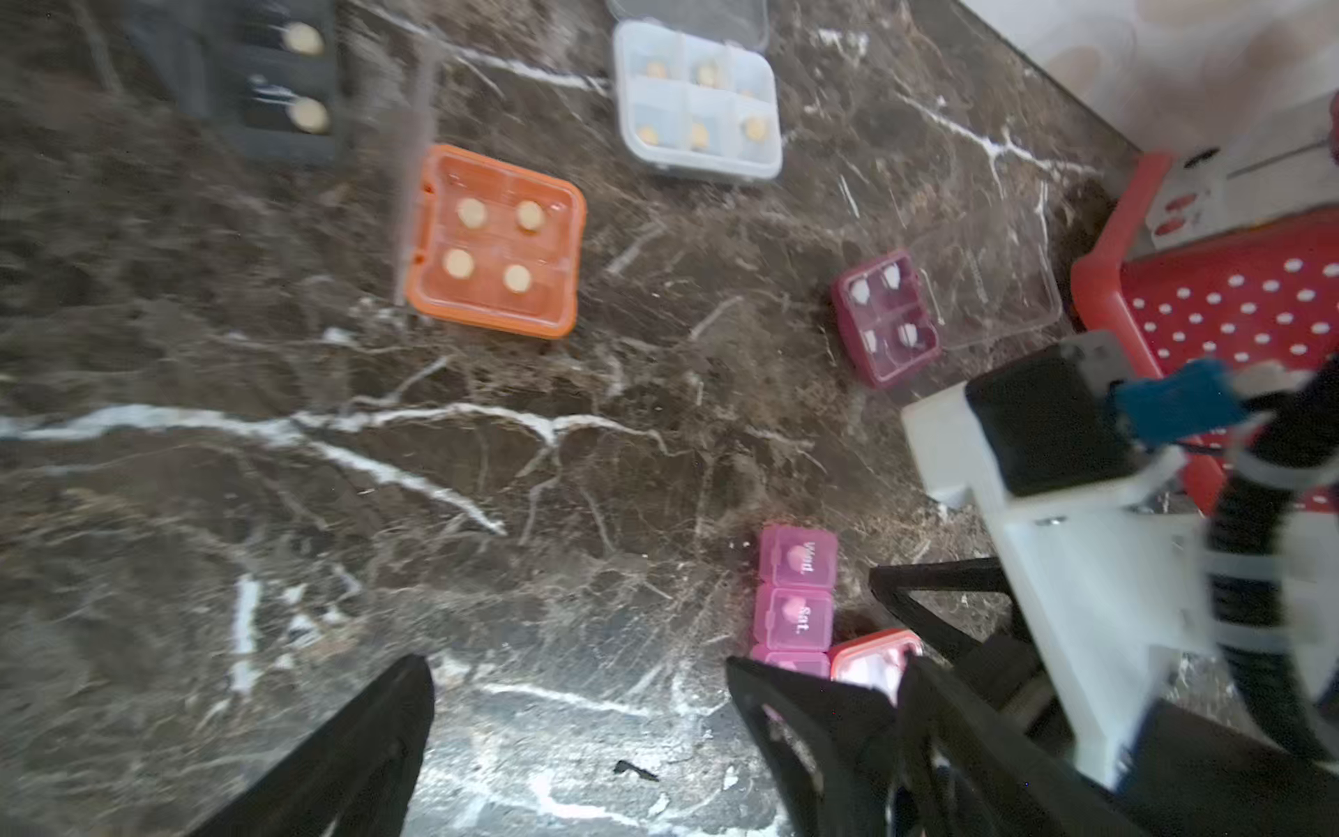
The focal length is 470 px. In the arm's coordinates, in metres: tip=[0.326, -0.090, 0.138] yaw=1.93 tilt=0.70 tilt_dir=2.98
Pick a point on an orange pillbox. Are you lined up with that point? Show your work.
Orange pillbox: at (501, 243)
Going straight down, the gripper lands at: (553, 573)
Error right in the picture ≈ -0.029 m
Error up in the picture ≈ 0.137 m
Picture right, in the arm's axes = (cos(yaw), sin(yaw)) = (cos(1.93), sin(1.93)) = (-0.352, 0.936)
Picture up, in the arm's axes = (-sin(yaw), cos(yaw)) = (-0.936, -0.352)
Move = error right × picture right + error up × picture up = -0.029 × (-0.352, 0.936) + 0.137 × (-0.936, -0.352) = (-0.118, -0.075) m
New position = tip + move = (0.326, -0.090) + (-0.118, -0.075) = (0.208, -0.165) m
Length of the move = √((-0.118)² + (-0.075)²) = 0.140 m
Lined up (within 0.02 m)? 0.140 ≥ 0.02, so no
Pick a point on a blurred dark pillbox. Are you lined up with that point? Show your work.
Blurred dark pillbox: at (268, 80)
Going straight down, the gripper lands at: (553, 573)
Error right in the picture ≈ -0.113 m
Error up in the picture ≈ 0.178 m
Picture right, in the arm's axes = (cos(yaw), sin(yaw)) = (cos(1.93), sin(1.93)) = (-0.352, 0.936)
Picture up, in the arm's axes = (-sin(yaw), cos(yaw)) = (-0.936, -0.352)
Move = error right × picture right + error up × picture up = -0.113 × (-0.352, 0.936) + 0.178 × (-0.936, -0.352) = (-0.127, -0.168) m
New position = tip + move = (0.326, -0.090) + (-0.127, -0.168) = (0.199, -0.258) m
Length of the move = √((-0.127)² + (-0.168)²) = 0.211 m
Lined up (within 0.02 m)? 0.211 ≥ 0.02, so no
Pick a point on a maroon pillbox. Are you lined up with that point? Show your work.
Maroon pillbox: at (884, 318)
Going straight down, the gripper lands at: (553, 573)
Error right in the picture ≈ 0.201 m
Error up in the picture ≈ 0.133 m
Picture right, in the arm's axes = (cos(yaw), sin(yaw)) = (cos(1.93), sin(1.93)) = (-0.352, 0.936)
Picture up, in the arm's axes = (-sin(yaw), cos(yaw)) = (-0.936, -0.352)
Move = error right × picture right + error up × picture up = 0.201 × (-0.352, 0.936) + 0.133 × (-0.936, -0.352) = (-0.195, 0.141) m
New position = tip + move = (0.326, -0.090) + (-0.195, 0.141) = (0.131, 0.051) m
Length of the move = √((-0.195)² + 0.141²) = 0.241 m
Lined up (within 0.02 m)? 0.241 ≥ 0.02, so no
